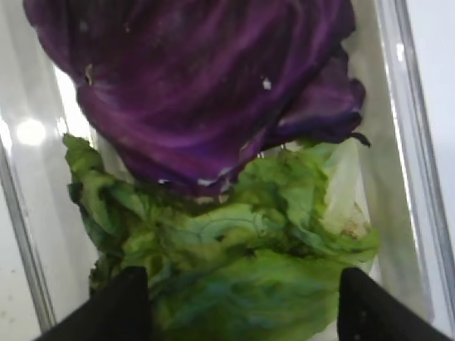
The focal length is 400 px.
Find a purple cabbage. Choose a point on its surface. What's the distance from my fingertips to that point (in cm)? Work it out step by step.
Where the fingertips would meet: at (244, 298), depth ≈ 11.9 cm
Purple cabbage: at (193, 86), depth ≈ 13.3 cm
Forward = object depth - fingertip depth = 13.3 - 11.9 = 1.4 cm
Right of the fingertips ≈ -1.6 cm
Down from the fingertips ≈ -6.6 cm
Total distance = sqrt(forward^2 + right^2 + down^2) = sqrt(1.4^2 + (-1.6)^2 + (-6.6)^2) = 6.9 cm
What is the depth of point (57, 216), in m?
0.17
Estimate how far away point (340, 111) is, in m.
0.15
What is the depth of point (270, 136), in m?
0.15
